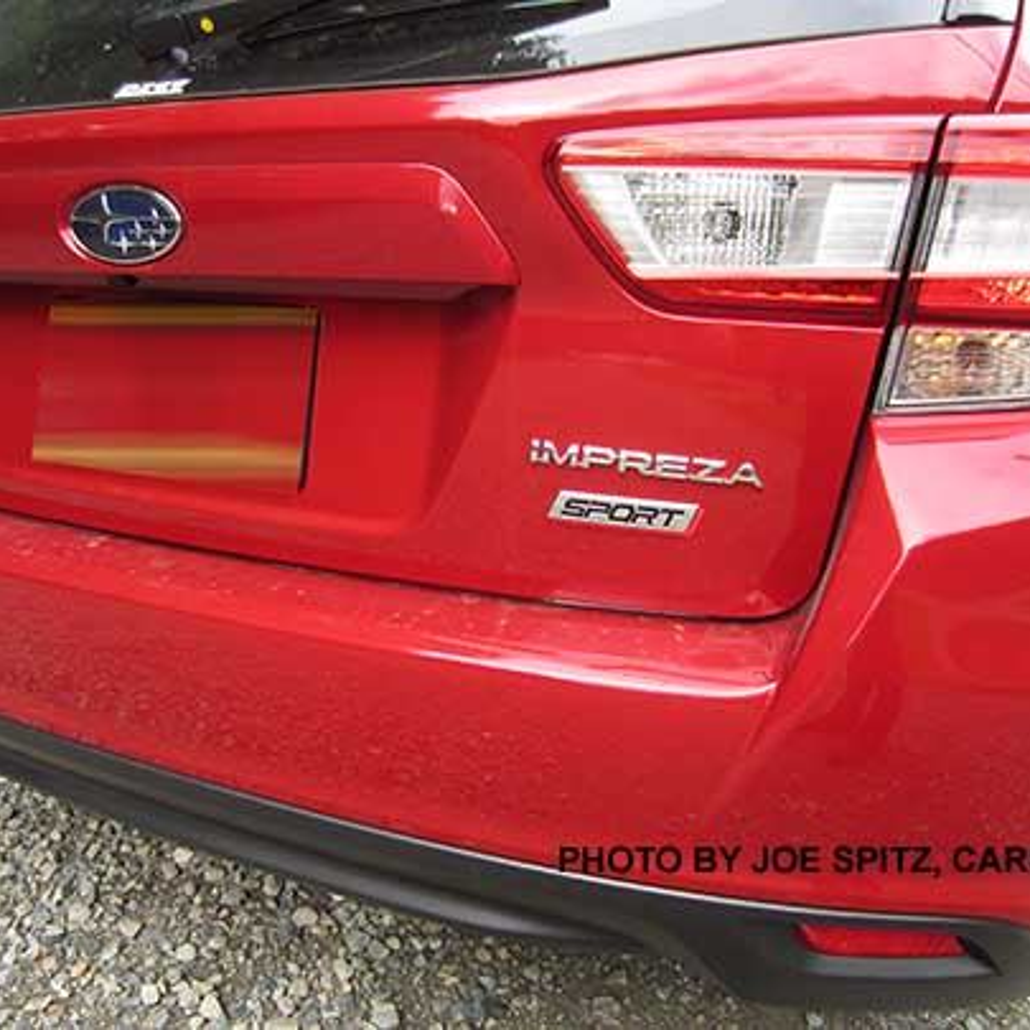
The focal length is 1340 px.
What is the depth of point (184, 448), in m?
1.601
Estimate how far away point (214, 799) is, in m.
1.563
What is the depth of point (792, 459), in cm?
132.5
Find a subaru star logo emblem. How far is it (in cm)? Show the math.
Pixel: (125, 225)
Edge pixels: (69, 222), (181, 227)
Span in pixels = √((181 − 69)² + (227 − 222)²) = 112 px
Actual span ≈ 12.6 cm
Depth = focal length × actual span / span in pixels = 1340 × 12.6 / 112 = 150.8 cm
